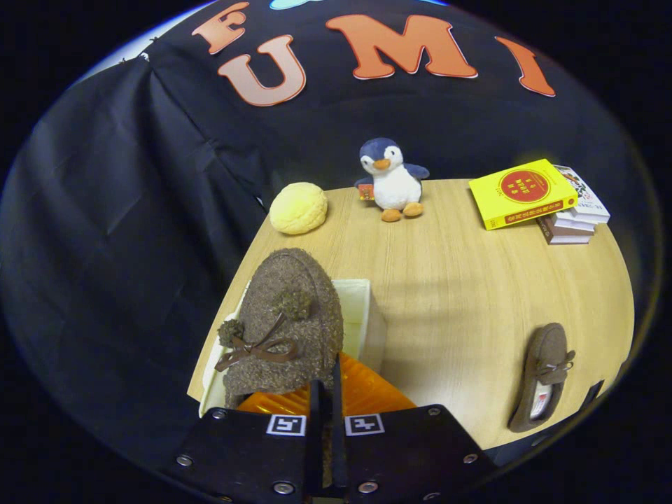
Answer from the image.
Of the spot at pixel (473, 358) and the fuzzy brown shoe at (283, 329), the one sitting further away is the spot at pixel (473, 358).
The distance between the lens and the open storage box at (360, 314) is 25.0 centimetres.
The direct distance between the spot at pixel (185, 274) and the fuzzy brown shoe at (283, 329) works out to 94.3 centimetres.
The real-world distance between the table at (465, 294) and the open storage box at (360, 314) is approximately 24.9 centimetres.
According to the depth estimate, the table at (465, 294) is 37.5 centimetres from the camera.
